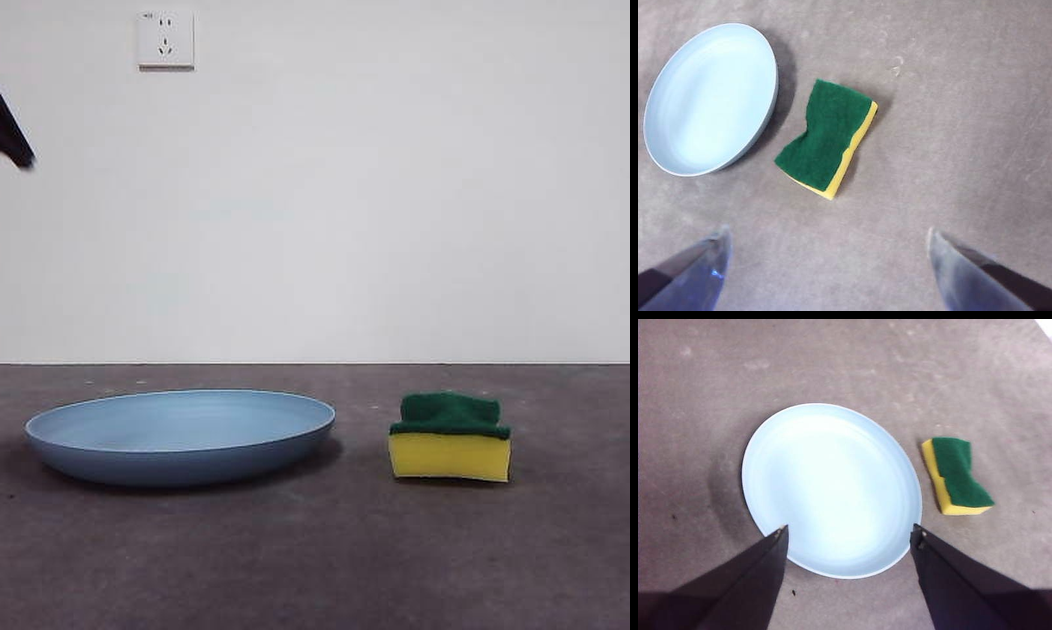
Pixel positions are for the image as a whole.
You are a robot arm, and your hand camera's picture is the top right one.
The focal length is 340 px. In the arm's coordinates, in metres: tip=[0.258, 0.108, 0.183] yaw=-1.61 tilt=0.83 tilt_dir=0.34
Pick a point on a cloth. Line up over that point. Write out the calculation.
Cloth: at (826, 138)
Going straight down, the gripper lands at: (906, 277)
Gap right in the picture ≈ -0.059 m
Gap up in the picture ≈ 0.122 m
Picture right, in the arm's axes = (cos(yaw), sin(yaw)) = (cos(-1.61), sin(-1.61)) = (-0.039, -0.999)
Picture up, in the arm's axes = (-sin(yaw), cos(yaw)) = (0.999, -0.039)
Move = gap right · picture right + gap up · picture up = -0.059 · (-0.039, -0.999) + 0.122 · (0.999, -0.039) = (0.124, 0.054) m
New position = tip + move = (0.258, 0.108) + (0.124, 0.054) = (0.382, 0.162) m
Length of the move = √(0.124² + 0.054²) = 0.135 m
Lined up to begin with (within 0.02 m)? 0.135 ≥ 0.02, so no
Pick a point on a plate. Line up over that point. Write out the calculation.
Plate: at (711, 97)
Going straight down, the gripper lands at: (906, 277)
Gap right in the picture ≈ -0.231 m
Gap up in the picture ≈ 0.224 m
Picture right, in the arm's axes = (cos(yaw), sin(yaw)) = (cos(-1.61), sin(-1.61)) = (-0.039, -0.999)
Picture up, in the arm's axes = (-sin(yaw), cos(yaw)) = (0.999, -0.039)
Move = gap right · picture right + gap up · picture up = -0.231 · (-0.039, -0.999) + 0.224 · (0.999, -0.039) = (0.233, 0.222) m
New position = tip + move = (0.258, 0.108) + (0.233, 0.222) = (0.491, 0.330) m
Length of the move = √(0.233² + 0.222²) = 0.322 m
Lined up to begin with (within 0.02 m)? 0.322 ≥ 0.02, so no
